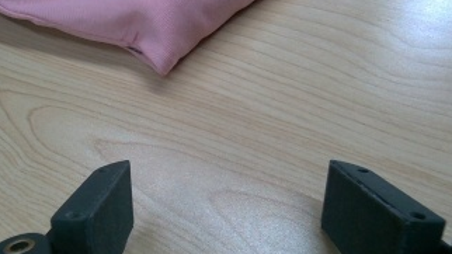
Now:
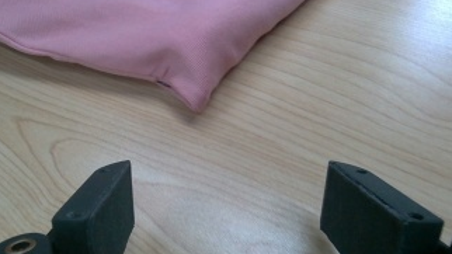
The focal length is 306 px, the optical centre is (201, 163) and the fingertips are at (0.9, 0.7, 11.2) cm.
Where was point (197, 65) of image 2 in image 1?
[163, 27]
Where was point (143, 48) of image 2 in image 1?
[114, 10]
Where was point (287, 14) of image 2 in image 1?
out of view
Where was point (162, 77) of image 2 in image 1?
[132, 43]
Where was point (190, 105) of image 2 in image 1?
[156, 68]
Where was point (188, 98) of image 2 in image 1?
[155, 62]
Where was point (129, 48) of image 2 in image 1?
[100, 13]
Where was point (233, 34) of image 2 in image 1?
[202, 0]
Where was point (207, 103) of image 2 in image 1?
[174, 66]
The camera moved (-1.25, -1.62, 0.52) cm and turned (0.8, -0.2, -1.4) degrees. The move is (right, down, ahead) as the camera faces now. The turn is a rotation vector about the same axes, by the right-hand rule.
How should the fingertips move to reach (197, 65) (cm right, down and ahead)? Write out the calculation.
In image 1: (163, 27)
Lens distortion: small
Without the rotation = (163, 27) rotated by (-0.8, 0.2, 1.4) degrees = (168, 31)
Shift in y = 31 - 65 = -34 px
Pixels from centre = 31 - 163 = -132 px
Depth = (focal length * move down - pixels from centre * move ahead) / shift = (306 * (-1.62) - (-132) * 0.52) / (-34) = (-495.72 - (-68.64)) / (-34) = -427.08 / (-34) = 12.6 cm
Right of the camera = (x - centre x) * depth / focal length = (197 - 201) * 12.6 / 306 = -0.2 cm
Down from the camera = (y - centre y) * depth / focal length = (65 - 163) * 12.6 / 306 = -4.0 cm
From the fingertips = (right, down, depth) - fingertips = (-0.2, -4.0, 12.6) - (0.9, 0.7, 11.2) = (-1.1, -4.7, 1.4) cm
Would closing now pinch that exact spot? no
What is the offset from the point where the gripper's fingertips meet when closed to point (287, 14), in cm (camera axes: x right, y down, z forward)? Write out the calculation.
In image 1: out of view, so can't triangulate
Depth: about 16.9 cm
Right of the camera = (x - centre x) * depth / focal length = (287 - 201) * 16.9 / 306 = 4.7 cm
Down from the camera = (y - centre y) * depth / focal length = (14 - 163) * 16.9 / 306 = -8.2 cm
From the fingertips = (right, down, depth) - fingertips = (4.7, -8.2, 16.9) - (0.9, 0.7, 11.2) = (3.8, -8.9, 5.7) cm
Would closing now pinch that exact spot? no
